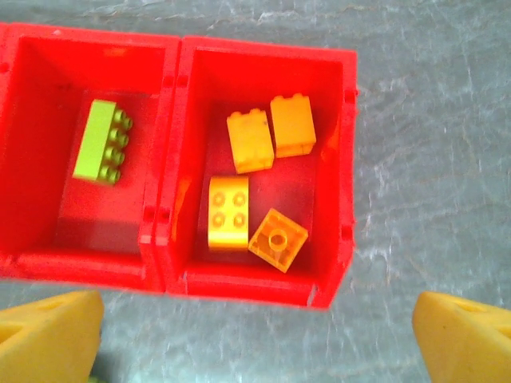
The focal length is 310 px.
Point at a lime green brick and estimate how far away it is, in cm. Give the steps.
Location: (105, 139)
Opposite edges: (95, 181), (113, 102)
Span in pixels = sqrt((113 - 95)^2 + (181 - 102)^2) = 81 px
Real span: about 6.6 cm
Distance from the camera = focal length * real span / span in pixels = 310 * 6.6 / 81 = 25.3 cm
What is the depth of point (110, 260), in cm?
22.3
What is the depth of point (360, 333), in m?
0.256
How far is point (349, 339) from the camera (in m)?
0.255
